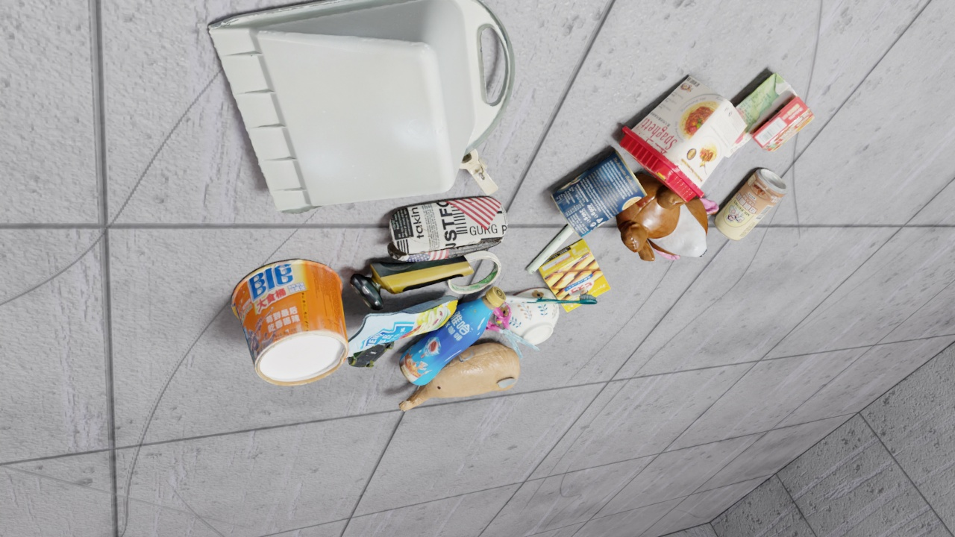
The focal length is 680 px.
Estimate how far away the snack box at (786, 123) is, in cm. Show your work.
Opposite edges: (759, 146), (806, 105)
True size ≈ 8.8 cm
Apparent size = √((806 − 759)² + (146 − 105)²) = 62 px
Distance from the camera = focal length × true size ÷ apparent size = 680 × 8.8 ÷ 62 = 96.5 cm
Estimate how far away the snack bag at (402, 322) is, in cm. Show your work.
Opposite edges: (349, 339), (456, 305)
True size ≈ 16.5 cm
Apparent size = √((456 − 349)² + (339 − 305)²) = 112 px
Distance from the camera = focal length × true size ÷ apparent size = 680 × 16.5 ÷ 112 = 100.2 cm
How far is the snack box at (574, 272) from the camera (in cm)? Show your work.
Opposite edges: (569, 245), (597, 296)
True size ≈ 9.7 cm
Apparent size = √((597 − 569)² + (296 − 245)²) = 58 px
Distance from the camera = focal length × true size ÷ apparent size = 680 × 9.7 ÷ 58 = 113.7 cm
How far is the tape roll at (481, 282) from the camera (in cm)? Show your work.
Opposite edges: (491, 252), (460, 295)
True size ≈ 8.1 cm
Apparent size = √((491 − 460)² + (295 − 252)²) = 53 px
Distance from the camera = focal length × true size ÷ apparent size = 680 × 8.1 ÷ 53 = 103.9 cm
